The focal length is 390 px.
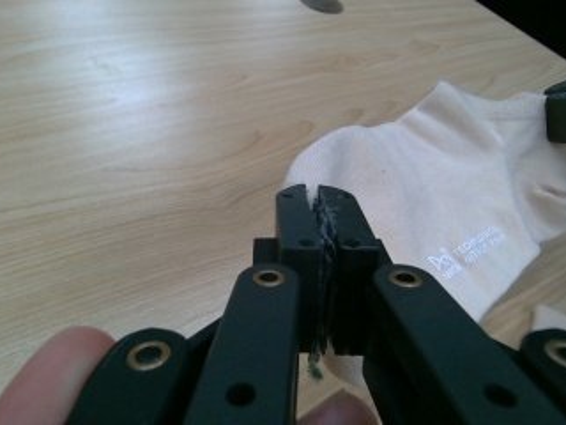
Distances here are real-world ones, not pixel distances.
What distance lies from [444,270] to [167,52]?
254 millimetres

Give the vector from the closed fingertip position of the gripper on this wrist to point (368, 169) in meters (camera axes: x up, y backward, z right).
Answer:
(0.023, -0.021, 0.023)

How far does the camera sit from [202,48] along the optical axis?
301mm

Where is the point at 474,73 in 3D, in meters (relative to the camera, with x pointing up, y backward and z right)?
(0.137, -0.382, 0.190)

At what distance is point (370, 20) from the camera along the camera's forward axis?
405 mm

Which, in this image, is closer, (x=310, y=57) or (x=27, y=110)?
(x=27, y=110)

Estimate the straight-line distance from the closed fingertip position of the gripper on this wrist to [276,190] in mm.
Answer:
114

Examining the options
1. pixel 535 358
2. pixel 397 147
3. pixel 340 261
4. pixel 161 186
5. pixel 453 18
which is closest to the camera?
pixel 535 358

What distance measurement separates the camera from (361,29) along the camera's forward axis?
387 mm

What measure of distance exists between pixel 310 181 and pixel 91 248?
0.114m

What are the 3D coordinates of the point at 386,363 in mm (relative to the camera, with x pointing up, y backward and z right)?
(-28, -72, 19)

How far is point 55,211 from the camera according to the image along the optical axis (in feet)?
0.604

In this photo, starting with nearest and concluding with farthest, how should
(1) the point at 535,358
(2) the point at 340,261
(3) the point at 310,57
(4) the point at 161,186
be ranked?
(1) the point at 535,358, (2) the point at 340,261, (4) the point at 161,186, (3) the point at 310,57

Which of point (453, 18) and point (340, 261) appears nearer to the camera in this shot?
point (340, 261)

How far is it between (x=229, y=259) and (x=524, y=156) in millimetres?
146

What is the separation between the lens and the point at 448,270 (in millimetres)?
129

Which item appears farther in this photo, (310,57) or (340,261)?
(310,57)

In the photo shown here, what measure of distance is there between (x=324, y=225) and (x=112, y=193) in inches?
5.62

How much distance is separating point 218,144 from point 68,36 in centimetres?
14.8

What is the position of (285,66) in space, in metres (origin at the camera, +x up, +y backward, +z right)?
(0.118, -0.311, 0.002)

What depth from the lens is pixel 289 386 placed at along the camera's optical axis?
5.1cm

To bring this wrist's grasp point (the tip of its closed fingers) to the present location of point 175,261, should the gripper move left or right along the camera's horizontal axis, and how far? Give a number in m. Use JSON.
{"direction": "left", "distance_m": 0.058}

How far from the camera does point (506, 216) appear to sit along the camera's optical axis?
15.8 centimetres

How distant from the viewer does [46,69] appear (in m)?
0.245

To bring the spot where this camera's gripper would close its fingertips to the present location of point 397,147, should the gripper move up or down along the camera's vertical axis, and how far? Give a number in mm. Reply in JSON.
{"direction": "up", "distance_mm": 34}

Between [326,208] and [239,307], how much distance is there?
42 millimetres

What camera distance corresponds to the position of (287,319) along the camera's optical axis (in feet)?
0.210
